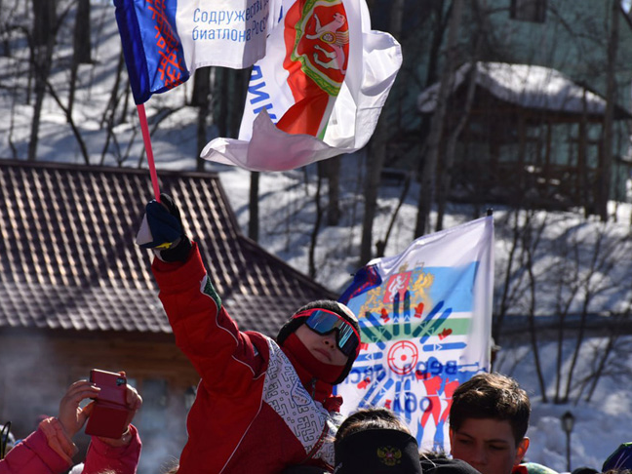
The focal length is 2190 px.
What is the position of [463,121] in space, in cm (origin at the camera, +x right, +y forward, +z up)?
(314, 4647, 245)

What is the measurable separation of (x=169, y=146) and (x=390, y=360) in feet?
172

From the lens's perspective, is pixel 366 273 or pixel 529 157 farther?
pixel 529 157

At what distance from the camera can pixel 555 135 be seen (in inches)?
2606

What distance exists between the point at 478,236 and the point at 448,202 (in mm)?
45969

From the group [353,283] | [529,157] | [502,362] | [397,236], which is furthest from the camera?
[529,157]

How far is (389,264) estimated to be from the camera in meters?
14.2

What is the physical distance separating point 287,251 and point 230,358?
4663cm

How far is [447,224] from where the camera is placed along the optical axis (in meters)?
56.2

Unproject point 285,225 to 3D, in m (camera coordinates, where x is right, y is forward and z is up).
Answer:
(-0.79, 55.97, 0.29)

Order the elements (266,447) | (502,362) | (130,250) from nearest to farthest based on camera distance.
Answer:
1. (266,447)
2. (130,250)
3. (502,362)

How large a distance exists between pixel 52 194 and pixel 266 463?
26.9 m

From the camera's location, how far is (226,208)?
1329 inches

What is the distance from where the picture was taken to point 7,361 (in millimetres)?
28416

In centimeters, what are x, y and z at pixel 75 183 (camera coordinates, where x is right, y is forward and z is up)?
(-369, 3359, 82)

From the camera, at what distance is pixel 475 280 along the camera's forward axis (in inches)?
544

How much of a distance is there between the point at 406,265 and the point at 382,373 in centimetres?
97

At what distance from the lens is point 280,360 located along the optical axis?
6711 mm

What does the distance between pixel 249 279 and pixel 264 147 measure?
2421cm

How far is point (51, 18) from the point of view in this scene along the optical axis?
199ft

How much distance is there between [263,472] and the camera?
6.43 m

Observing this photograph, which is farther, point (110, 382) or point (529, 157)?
point (529, 157)

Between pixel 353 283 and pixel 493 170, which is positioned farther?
pixel 493 170
